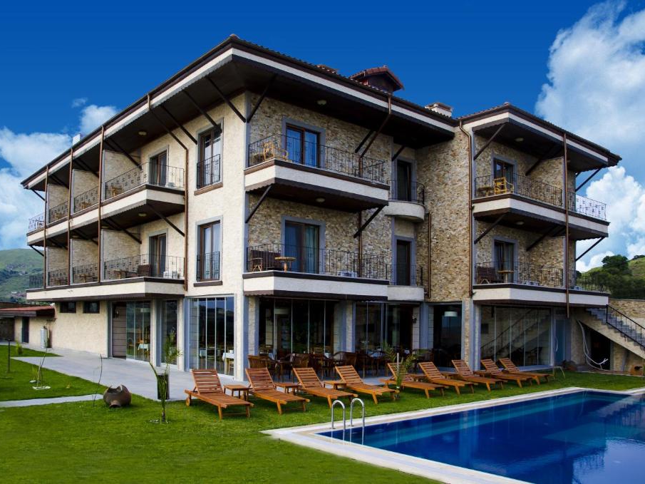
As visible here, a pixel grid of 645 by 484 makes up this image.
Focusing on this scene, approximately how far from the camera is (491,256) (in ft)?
78.3

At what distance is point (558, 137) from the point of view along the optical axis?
2435cm

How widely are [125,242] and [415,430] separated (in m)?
16.9

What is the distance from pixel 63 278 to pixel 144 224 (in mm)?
9145

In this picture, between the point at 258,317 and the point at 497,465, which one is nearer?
the point at 497,465

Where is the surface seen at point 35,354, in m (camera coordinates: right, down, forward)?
(-12.75, 5.00, 25.38)

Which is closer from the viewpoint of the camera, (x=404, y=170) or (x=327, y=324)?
(x=327, y=324)

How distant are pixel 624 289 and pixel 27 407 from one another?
51.9m

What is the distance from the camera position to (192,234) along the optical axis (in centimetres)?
2042

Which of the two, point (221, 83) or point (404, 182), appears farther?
point (404, 182)

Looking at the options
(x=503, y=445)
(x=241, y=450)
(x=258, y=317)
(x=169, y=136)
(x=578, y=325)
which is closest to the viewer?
(x=241, y=450)

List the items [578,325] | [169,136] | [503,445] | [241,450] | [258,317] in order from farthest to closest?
[578,325] > [169,136] > [258,317] > [503,445] > [241,450]

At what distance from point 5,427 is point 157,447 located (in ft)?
10.8

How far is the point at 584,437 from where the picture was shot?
40.3ft

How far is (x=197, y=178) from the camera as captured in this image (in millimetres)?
20516

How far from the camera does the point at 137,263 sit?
79.0 feet

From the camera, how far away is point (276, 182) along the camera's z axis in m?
17.0

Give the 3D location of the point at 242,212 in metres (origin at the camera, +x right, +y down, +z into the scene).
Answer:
(-2.49, -0.91, 17.90)

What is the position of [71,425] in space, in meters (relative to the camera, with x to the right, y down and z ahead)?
(-4.74, 3.46, 10.82)

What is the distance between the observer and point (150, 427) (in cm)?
1082

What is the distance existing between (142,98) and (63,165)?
1043 cm

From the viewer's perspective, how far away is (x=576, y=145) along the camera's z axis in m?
25.6

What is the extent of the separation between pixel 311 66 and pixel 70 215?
15.3 meters
